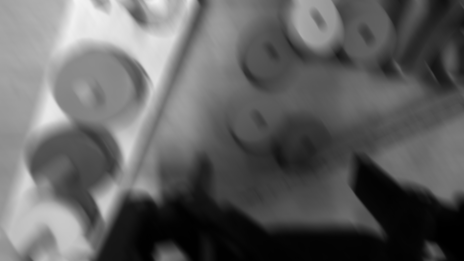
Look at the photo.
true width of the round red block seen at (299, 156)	0.033 m
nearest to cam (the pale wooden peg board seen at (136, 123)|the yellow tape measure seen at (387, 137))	the pale wooden peg board
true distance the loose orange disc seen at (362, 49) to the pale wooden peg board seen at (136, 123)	0.145 m
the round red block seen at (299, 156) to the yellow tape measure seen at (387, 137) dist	0.067 m
